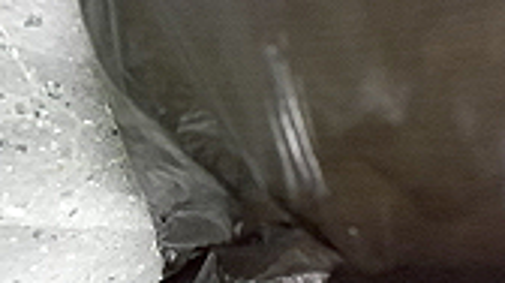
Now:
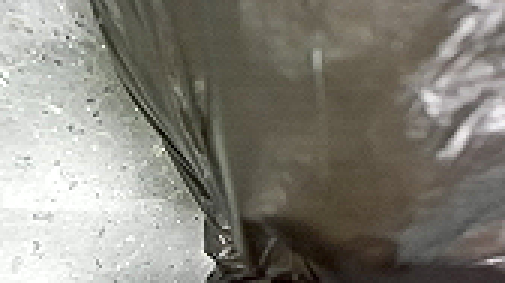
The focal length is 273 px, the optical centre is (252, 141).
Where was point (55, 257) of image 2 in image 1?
out of view
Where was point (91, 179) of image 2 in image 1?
out of view
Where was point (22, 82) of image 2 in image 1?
out of view
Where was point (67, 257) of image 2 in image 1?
out of view
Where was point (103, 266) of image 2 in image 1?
out of view
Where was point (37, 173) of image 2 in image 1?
out of view
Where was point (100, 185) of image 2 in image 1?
out of view
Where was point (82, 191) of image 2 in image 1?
out of view
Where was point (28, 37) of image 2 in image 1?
out of view
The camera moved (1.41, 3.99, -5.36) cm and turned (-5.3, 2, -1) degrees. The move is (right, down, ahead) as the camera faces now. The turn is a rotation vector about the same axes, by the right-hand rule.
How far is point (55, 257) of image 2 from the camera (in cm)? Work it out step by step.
Match in image 1: out of view, so can't triangulate
Estimated depth ≈ 19.2 cm
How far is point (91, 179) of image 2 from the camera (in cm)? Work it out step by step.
Match in image 1: out of view, so can't triangulate
Estimated depth ≈ 19.5 cm
